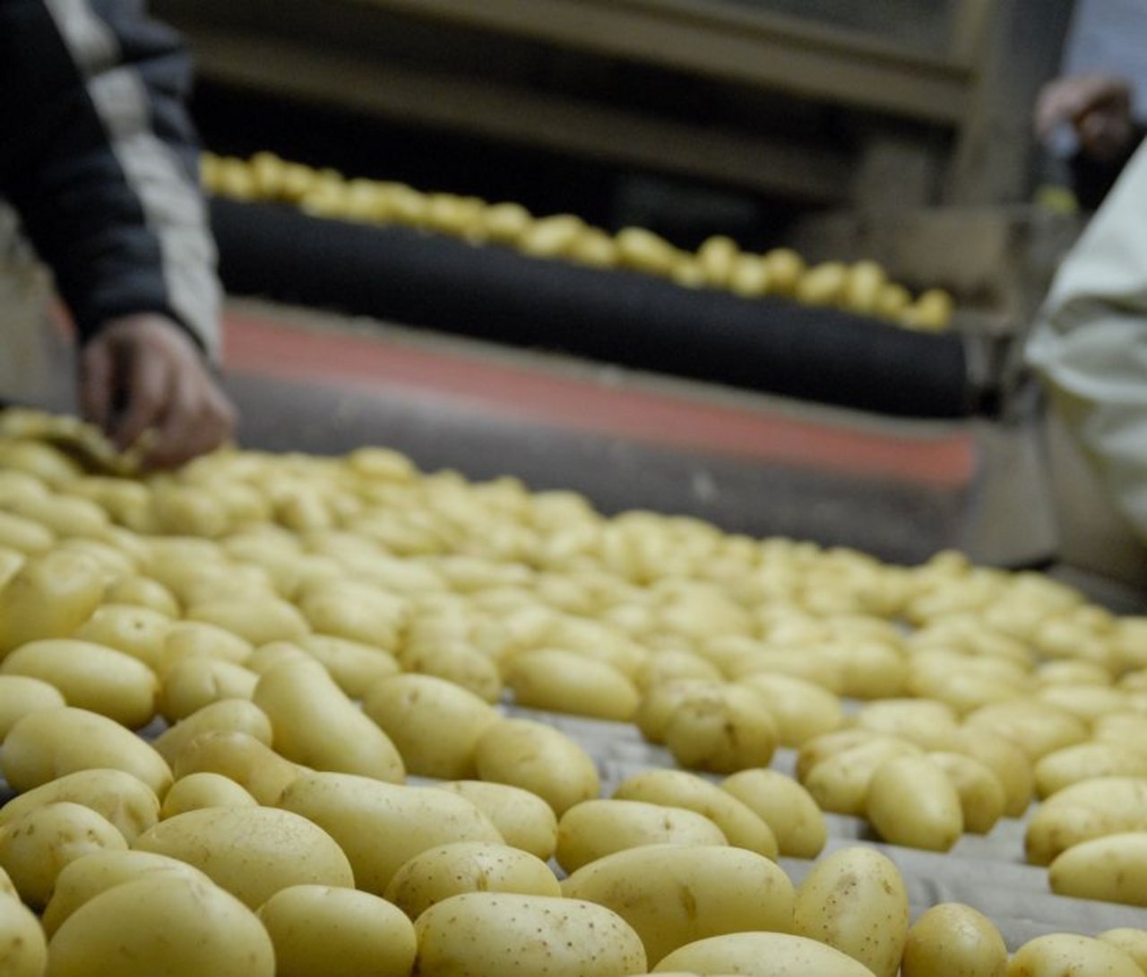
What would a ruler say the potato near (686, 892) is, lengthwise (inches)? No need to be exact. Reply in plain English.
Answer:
The longest visible dimension of the potato near (686, 892) is 3 inches.
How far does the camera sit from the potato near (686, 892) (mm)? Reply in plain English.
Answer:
The potato near (686, 892) lies at roughly 768 millimetres from the camera.
